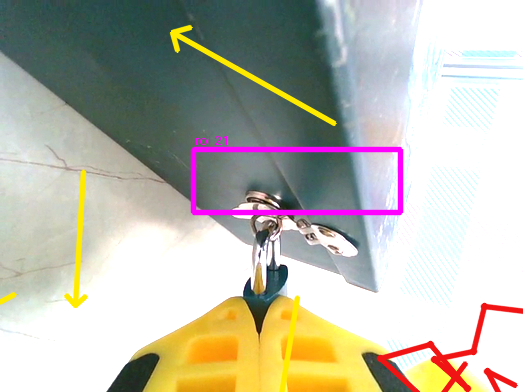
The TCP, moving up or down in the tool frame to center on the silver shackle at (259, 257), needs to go 0.6 inches up.
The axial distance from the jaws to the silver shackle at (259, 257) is 0.3 inches.
